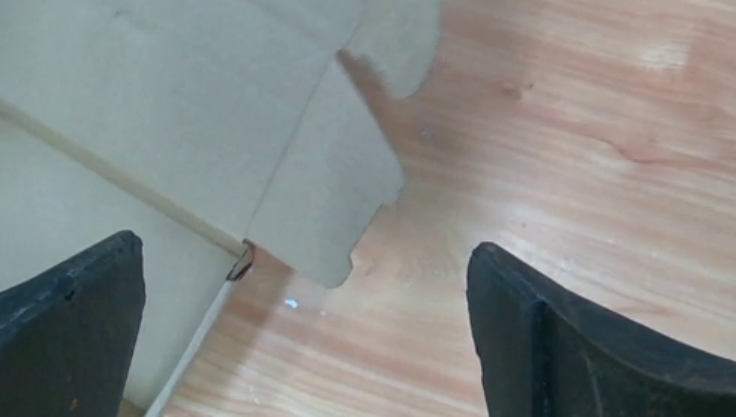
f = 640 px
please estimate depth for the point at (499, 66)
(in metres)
It's roughly 0.292 m from the lens.
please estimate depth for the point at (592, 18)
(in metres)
It's roughly 0.287 m from the lens.
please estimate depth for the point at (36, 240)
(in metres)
It's roughly 0.318 m from the lens.
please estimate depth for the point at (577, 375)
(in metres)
It's roughly 0.083 m from the lens.
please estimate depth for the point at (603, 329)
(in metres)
It's roughly 0.092 m from the lens.
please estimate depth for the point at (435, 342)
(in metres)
It's roughly 0.303 m from the lens.
